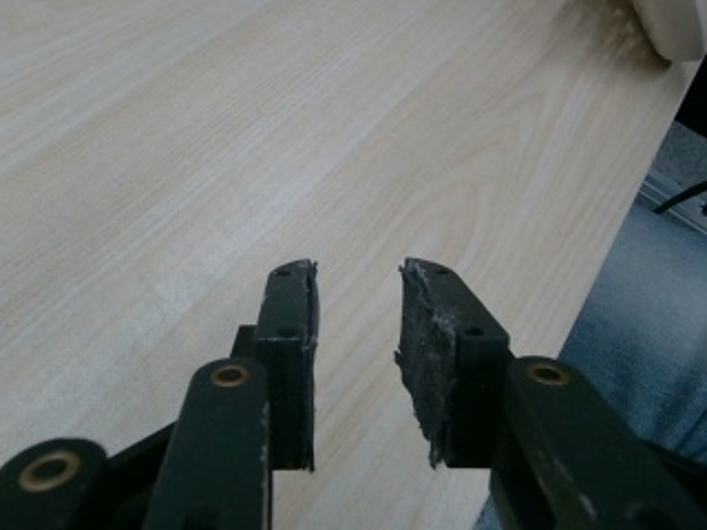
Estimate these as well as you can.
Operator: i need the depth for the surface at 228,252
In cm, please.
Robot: 16.3
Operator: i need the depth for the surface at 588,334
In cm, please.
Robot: 25.8
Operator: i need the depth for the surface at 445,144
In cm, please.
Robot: 21.3
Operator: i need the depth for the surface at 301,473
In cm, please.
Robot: 13.8
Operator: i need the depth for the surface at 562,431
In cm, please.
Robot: 6.0
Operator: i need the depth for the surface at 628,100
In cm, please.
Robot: 26.1
